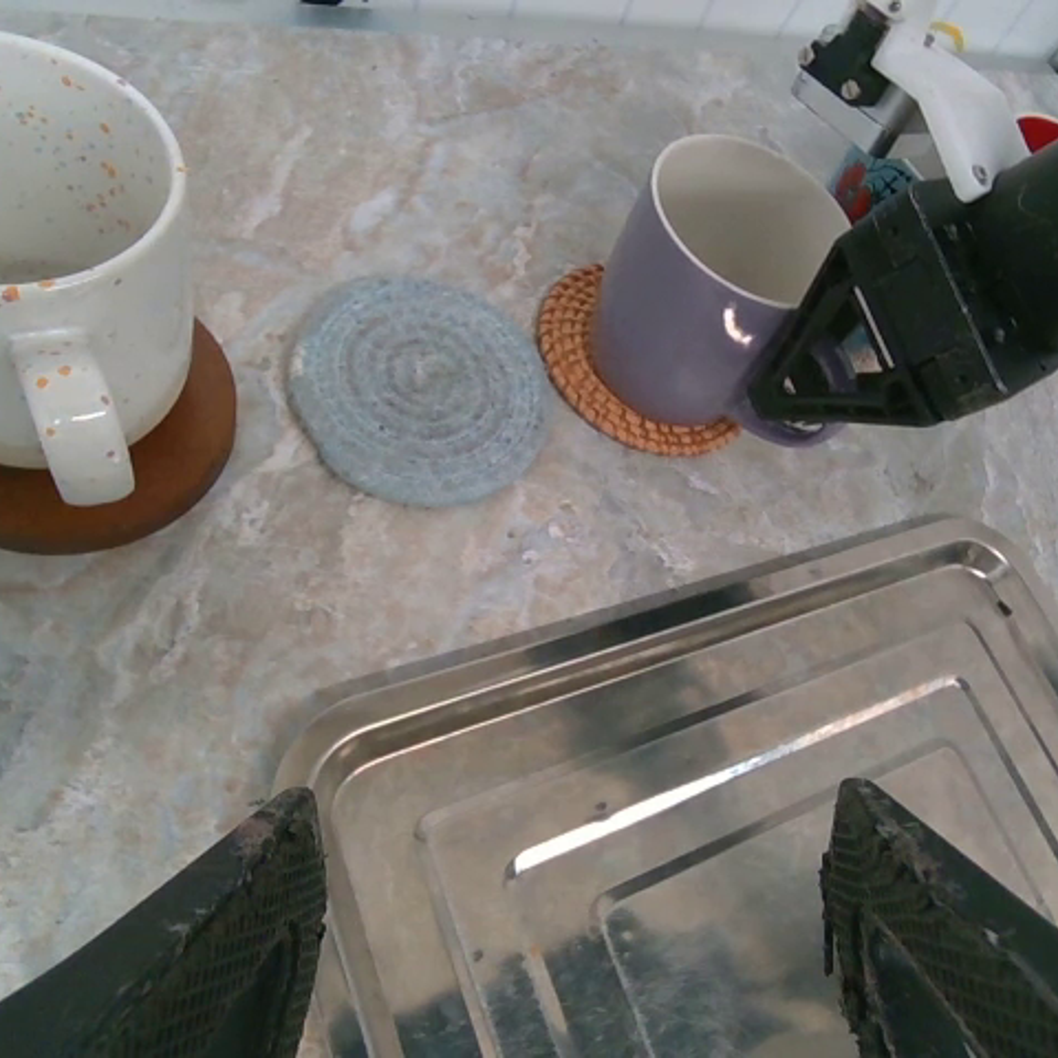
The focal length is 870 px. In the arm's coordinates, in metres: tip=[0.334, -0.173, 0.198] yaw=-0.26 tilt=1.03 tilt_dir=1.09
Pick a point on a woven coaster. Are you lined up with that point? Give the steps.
Woven coaster: pixel (569, 309)
Going straight down, the gripper lands at: (356, 947)
Offset right in the image ≈ 0.064 m
Offset up in the image ≈ 0.262 m
Image right, in the arm's axes = (cos(yaw), sin(yaw)) = (cos(-0.26), sin(-0.26)) = (0.966, -0.257)
Image up, in the arm's axes = (-sin(yaw), cos(yaw)) = (0.257, 0.966)
Move = offset right × image right + offset up × image up = 0.064 × (0.966, -0.257) + 0.262 × (0.257, 0.966) = (0.129, 0.237) m
Target = tip + move = (0.334, -0.173) + (0.129, 0.237) = (0.463, 0.064) m
Length of the move = √(0.129² + 0.237²) = 0.270 m
Lined up (within 0.02 m)? 0.270 ≥ 0.02, so no
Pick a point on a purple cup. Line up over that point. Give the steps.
Purple cup: pixel (730, 232)
Going straight down, the gripper lands at: (356, 947)
Offset right in the image ≈ 0.117 m
Offset up in the image ≈ 0.272 m
Image right, in the arm's axes = (cos(yaw), sin(yaw)) = (cos(-0.26), sin(-0.26)) = (0.966, -0.257)
Image up, in the arm's axes = (-sin(yaw), cos(yaw)) = (0.257, 0.966)
Move = offset right × image right + offset up × image up = 0.117 × (0.966, -0.257) + 0.272 × (0.257, 0.966) = (0.183, 0.233) m
Target = tip + move = (0.334, -0.173) + (0.183, 0.233) = (0.517, 0.060) m
Length of the move = √(0.183² + 0.233²) = 0.296 m
Lined up to begin with (within 0.02 m)? 0.296 ≥ 0.02, so no
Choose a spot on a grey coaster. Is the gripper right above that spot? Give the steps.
Grey coaster: pixel (417, 386)
Going straight down, the gripper lands at: (356, 947)
Offset right in the image ≈ 0.000 m
Offset up in the image ≈ 0.202 m
Image right, in the arm's axes = (cos(yaw), sin(yaw)) = (cos(-0.26), sin(-0.26)) = (0.966, -0.257)
Image up, in the arm's axes = (-sin(yaw), cos(yaw)) = (0.257, 0.966)
Move = offset right × image right + offset up × image up = 0.000 × (0.966, -0.257) + 0.202 × (0.257, 0.966) = (0.052, 0.195) m
Target = tip + move = (0.334, -0.173) + (0.052, 0.195) = (0.386, 0.022) m
Length of the move = √(0.052² + 0.195²) = 0.202 m
Lined up (within 0.02 m)? 0.202 ≥ 0.02, so no
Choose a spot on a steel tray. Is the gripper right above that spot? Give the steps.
Steel tray: pixel (578, 814)
Going straight down, the gripper lands at: (356, 947)
Offset right in the image ≈ 0.069 m
Offset up in the image ≈ 0.043 m
Image right, in the arm's axes = (cos(yaw), sin(yaw)) = (cos(-0.26), sin(-0.26)) = (0.966, -0.257)
Image up, in the arm's axes = (-sin(yaw), cos(yaw)) = (0.257, 0.966)
Move = offset right × image right + offset up × image up = 0.069 × (0.966, -0.257) + 0.043 × (0.257, 0.966) = (0.078, 0.024) m
Target = tip + move = (0.334, -0.173) + (0.078, 0.024) = (0.412, -0.149) m
Length of the move = √(0.078² + 0.024²) = 0.082 m
Lined up (within 0.02 m)? 0.082 ≥ 0.02, so no
